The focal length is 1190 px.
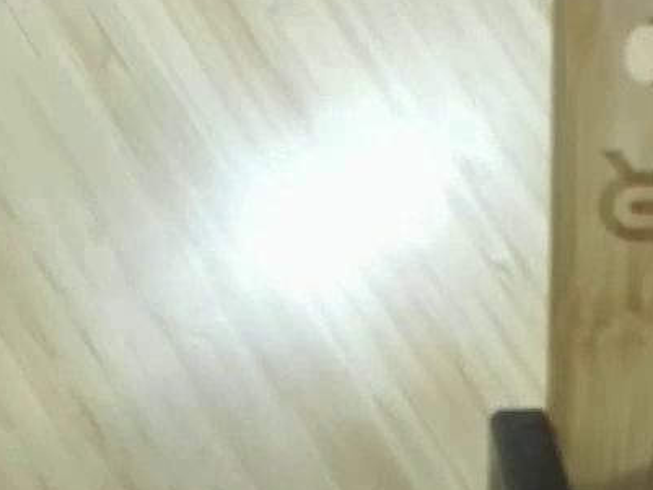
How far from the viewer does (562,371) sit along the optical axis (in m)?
0.155

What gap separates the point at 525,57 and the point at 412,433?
100 mm

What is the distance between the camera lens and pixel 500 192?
292 mm

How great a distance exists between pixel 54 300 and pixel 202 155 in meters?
0.049

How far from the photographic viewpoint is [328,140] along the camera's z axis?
29.3cm

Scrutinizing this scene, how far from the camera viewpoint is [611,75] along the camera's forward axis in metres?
0.145

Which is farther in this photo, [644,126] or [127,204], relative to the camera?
[127,204]

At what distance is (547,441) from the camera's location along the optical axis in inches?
6.01

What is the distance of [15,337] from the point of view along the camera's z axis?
27.6 cm

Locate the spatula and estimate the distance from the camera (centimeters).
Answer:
[647,318], 15.1 centimeters

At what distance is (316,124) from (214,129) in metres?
0.025

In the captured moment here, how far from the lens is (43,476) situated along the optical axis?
0.878 feet

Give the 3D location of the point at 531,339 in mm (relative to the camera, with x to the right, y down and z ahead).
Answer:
(49, 23, 282)

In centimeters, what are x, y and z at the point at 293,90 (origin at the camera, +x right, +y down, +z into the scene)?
(-0.7, -3.7, 29.6)

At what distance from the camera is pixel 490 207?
29.1 centimetres

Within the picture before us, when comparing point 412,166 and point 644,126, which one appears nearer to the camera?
point 644,126
